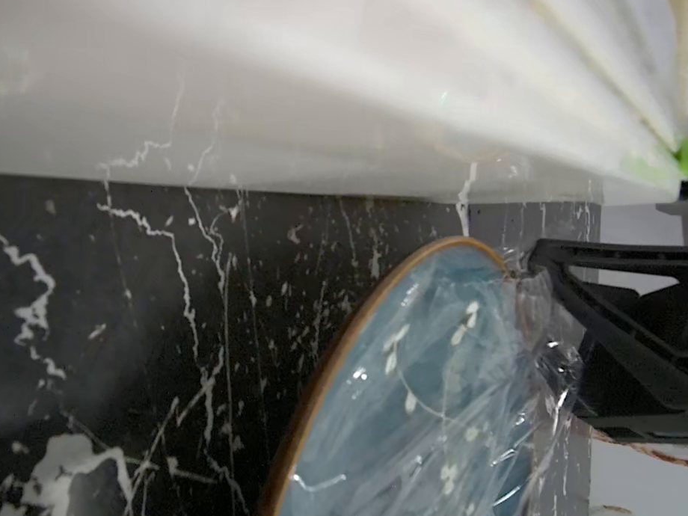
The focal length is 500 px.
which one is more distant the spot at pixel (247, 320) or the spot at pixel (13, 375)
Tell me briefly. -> The spot at pixel (247, 320) is more distant.
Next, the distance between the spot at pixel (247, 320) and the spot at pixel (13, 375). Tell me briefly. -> 7 cm or so.
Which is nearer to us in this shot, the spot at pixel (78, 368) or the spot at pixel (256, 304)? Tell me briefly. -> Going with the spot at pixel (78, 368).
